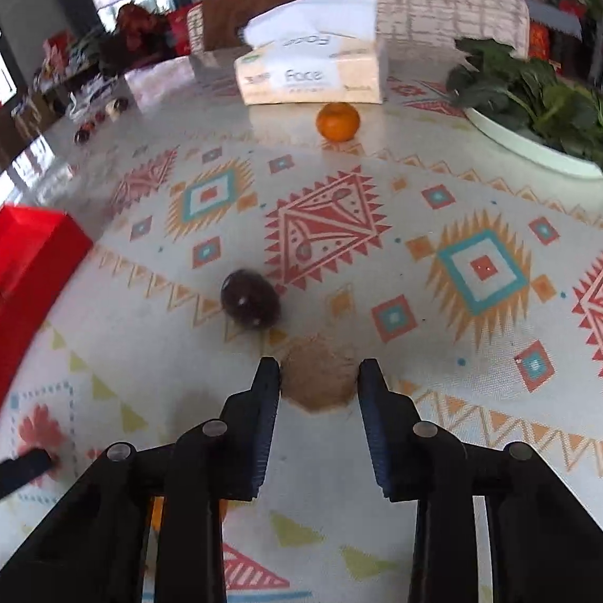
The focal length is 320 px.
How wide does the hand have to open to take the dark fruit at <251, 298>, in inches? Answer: 1.2
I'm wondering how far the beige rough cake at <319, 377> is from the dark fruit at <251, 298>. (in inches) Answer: 1.7
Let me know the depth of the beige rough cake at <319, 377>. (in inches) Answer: 4.8
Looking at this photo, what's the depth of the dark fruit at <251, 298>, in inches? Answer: 5.3
